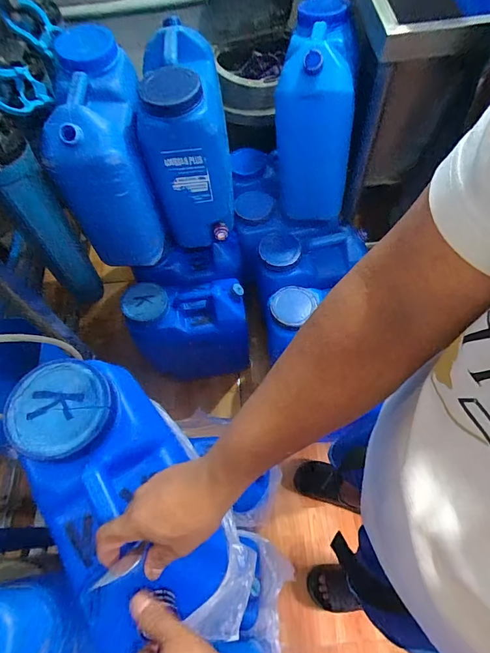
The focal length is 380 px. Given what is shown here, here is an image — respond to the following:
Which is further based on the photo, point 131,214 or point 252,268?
point 252,268

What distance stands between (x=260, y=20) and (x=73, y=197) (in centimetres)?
97.9

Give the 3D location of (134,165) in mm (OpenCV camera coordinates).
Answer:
(-228, -333, 785)

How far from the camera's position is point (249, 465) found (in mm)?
315

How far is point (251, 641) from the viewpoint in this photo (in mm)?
744

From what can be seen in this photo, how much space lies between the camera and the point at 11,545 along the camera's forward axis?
543 millimetres

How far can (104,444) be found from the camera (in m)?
0.441

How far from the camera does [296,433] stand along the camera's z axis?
30.6 cm

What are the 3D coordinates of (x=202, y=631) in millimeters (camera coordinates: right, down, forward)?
(-62, 449, 561)

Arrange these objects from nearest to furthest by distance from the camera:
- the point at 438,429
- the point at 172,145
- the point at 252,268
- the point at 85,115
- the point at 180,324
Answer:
1. the point at 438,429
2. the point at 85,115
3. the point at 172,145
4. the point at 180,324
5. the point at 252,268

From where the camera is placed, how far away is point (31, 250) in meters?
0.948

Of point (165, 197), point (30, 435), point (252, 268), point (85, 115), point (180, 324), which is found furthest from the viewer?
point (252, 268)

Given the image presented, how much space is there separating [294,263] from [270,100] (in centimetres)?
55.3

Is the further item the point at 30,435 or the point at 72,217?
the point at 72,217

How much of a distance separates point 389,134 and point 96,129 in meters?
0.682

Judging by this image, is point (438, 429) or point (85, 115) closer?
point (438, 429)

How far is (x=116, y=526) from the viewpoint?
0.342 m

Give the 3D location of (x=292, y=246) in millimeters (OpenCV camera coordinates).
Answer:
(136, -232, 1099)

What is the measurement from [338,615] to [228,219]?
1.120 meters

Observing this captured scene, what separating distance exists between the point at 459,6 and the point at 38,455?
4.089ft

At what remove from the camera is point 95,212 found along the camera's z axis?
0.900 metres

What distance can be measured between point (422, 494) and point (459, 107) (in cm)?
94.4

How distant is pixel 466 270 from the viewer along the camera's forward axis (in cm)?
22.2
